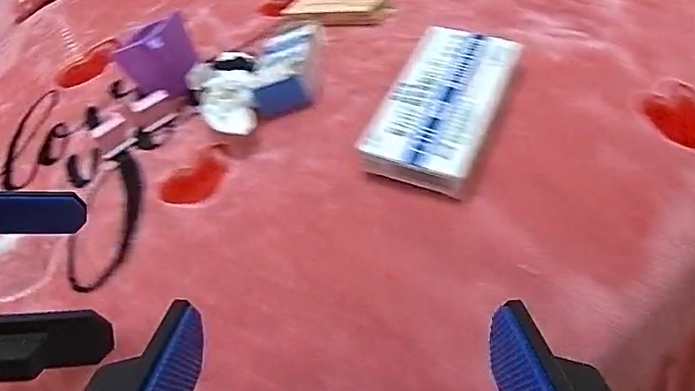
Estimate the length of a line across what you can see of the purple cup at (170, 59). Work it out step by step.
Physical span ~ 6.2 cm
Endpoints: (127, 78), (196, 48)
Span in the image = sqrt((196 - 127)**2 + (78 - 48)**2) = 75 px
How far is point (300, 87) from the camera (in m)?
0.360
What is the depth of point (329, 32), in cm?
43.7
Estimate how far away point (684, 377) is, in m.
0.393
